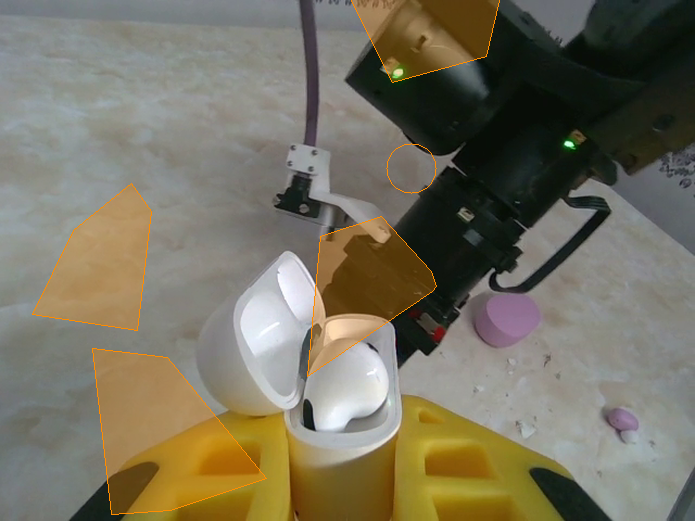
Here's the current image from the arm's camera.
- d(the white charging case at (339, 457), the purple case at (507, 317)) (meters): 0.312
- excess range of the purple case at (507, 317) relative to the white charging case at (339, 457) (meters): 0.280
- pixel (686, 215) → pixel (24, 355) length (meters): 0.812
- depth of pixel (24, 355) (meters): 0.240
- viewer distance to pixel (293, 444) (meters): 0.072
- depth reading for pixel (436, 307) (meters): 0.204
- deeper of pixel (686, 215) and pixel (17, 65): pixel (686, 215)
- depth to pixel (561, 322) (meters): 0.402
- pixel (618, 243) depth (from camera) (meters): 0.535
